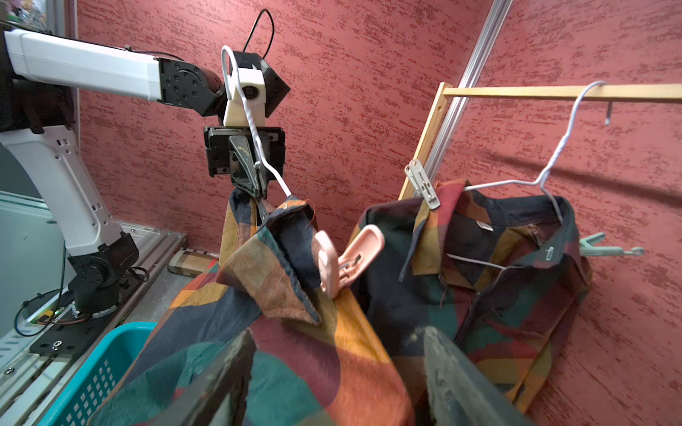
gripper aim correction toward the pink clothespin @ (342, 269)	2 mm to the right, then 1 mm up
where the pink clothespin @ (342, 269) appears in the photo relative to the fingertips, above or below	above
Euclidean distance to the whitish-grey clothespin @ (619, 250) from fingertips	440 mm
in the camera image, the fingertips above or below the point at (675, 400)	above
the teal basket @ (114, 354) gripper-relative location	326 mm to the left, then 246 mm down, then 159 mm forward
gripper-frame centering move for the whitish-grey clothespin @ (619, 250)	376 mm to the right, then 102 mm down
